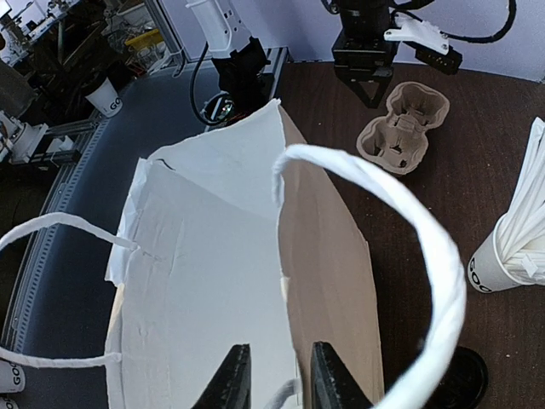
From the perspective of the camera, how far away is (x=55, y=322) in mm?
424

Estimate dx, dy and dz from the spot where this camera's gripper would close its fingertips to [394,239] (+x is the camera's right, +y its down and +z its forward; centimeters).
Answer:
(16.6, -0.1, 29.4)

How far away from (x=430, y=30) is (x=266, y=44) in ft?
1.630

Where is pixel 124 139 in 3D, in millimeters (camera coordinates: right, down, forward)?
(-366, -152, 620)

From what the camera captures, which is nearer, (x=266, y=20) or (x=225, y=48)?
(x=225, y=48)

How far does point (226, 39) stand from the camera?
407 millimetres

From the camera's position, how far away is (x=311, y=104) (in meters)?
0.543

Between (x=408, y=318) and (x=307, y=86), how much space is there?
1.557 ft

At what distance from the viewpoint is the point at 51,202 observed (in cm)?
58.7

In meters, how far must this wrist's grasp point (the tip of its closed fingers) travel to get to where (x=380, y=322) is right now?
0.299

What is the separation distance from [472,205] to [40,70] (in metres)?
3.616

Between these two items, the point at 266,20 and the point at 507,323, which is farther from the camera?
the point at 266,20

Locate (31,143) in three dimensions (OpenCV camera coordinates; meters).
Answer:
(-0.797, -0.191, 0.692)

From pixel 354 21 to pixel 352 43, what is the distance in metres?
0.027

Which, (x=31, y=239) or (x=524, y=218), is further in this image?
(x=31, y=239)

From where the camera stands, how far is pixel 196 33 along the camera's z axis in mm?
645

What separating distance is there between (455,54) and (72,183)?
0.796m

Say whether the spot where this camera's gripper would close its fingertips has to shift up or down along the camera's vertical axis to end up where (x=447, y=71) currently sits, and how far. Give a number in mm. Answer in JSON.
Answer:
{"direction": "up", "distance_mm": 203}

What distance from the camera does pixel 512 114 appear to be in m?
0.439

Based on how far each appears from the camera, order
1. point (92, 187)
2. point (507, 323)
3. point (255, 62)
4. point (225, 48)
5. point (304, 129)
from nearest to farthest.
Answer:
point (507, 323) → point (225, 48) → point (255, 62) → point (304, 129) → point (92, 187)

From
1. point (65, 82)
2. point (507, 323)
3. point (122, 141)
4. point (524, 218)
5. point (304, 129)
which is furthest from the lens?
point (65, 82)

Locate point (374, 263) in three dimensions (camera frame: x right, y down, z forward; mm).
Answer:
(134, 84, 377)

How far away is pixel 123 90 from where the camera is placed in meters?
0.741

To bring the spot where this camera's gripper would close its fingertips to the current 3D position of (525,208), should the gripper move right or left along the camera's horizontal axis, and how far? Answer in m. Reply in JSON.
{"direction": "right", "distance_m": 0.267}

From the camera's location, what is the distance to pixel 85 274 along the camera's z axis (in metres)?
0.462

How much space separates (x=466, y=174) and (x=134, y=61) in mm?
962

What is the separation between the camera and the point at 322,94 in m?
0.552
